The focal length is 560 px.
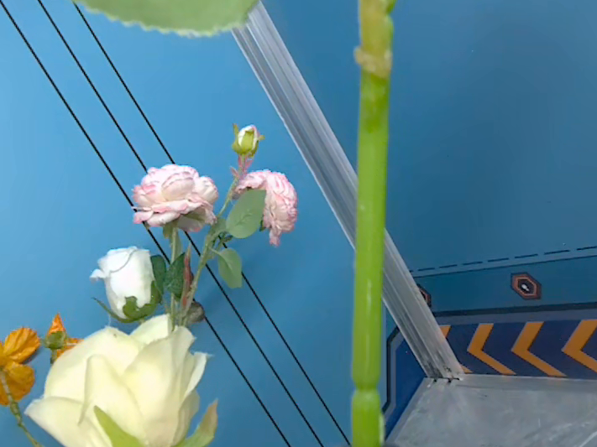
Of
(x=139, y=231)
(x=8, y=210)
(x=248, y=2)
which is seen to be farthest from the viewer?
(x=139, y=231)

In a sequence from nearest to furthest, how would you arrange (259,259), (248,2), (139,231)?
1. (248,2)
2. (139,231)
3. (259,259)

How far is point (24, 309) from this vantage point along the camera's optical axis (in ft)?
2.059

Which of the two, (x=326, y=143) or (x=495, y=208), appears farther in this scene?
(x=326, y=143)

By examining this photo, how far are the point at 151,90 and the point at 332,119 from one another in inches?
10.07

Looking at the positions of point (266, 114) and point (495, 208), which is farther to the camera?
point (266, 114)

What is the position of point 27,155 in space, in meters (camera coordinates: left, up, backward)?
(0.286, 0.073, -0.643)

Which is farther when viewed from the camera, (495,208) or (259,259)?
(259,259)

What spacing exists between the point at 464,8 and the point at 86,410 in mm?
521

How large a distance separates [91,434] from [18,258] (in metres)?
0.419

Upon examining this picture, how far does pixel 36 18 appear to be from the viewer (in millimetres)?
660

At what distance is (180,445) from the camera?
270 mm

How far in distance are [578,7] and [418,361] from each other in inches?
23.51

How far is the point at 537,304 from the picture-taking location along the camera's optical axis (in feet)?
2.489

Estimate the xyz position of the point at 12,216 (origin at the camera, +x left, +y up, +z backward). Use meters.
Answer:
(0.291, 0.011, -0.627)

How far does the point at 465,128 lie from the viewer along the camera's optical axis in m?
0.680

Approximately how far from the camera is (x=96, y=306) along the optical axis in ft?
2.187

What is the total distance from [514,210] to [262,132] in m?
0.368

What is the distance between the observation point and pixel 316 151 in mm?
850

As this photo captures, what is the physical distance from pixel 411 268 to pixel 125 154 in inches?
17.82

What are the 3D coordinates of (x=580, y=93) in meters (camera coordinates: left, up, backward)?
(-0.301, 0.130, -0.557)

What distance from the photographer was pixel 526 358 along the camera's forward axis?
82.8 centimetres

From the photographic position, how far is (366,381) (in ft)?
0.300
